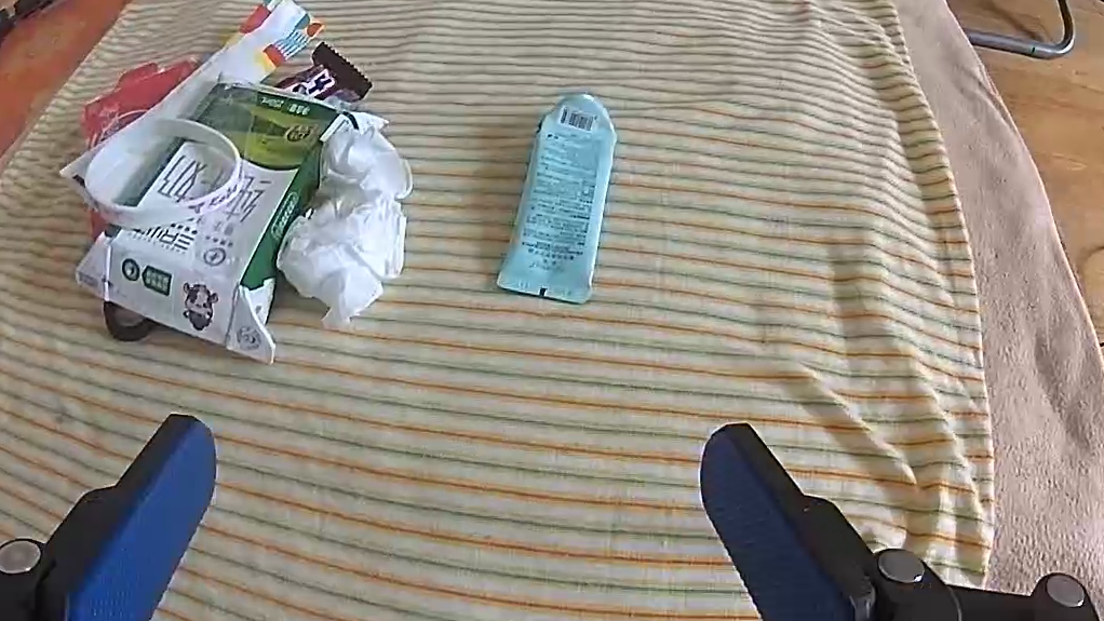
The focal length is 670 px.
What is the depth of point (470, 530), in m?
0.21
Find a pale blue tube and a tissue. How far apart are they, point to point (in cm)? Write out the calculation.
Pale blue tube: pixel (552, 258), depth ≈ 27.1 cm
Tissue: pixel (341, 248), depth ≈ 25.9 cm
Difference in the image plane ≈ 8.5 cm
Depth difference = 27.1 - 25.9 = 1.2 cm
Distance = sqrt(difference in the image plane^2 + depth difference^2) = sqrt(8.5^2 + 1.2^2) = 8.6 cm
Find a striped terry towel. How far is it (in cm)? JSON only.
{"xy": [456, 555], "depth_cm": 20.3}
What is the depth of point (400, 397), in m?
0.24
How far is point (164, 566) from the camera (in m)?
0.09
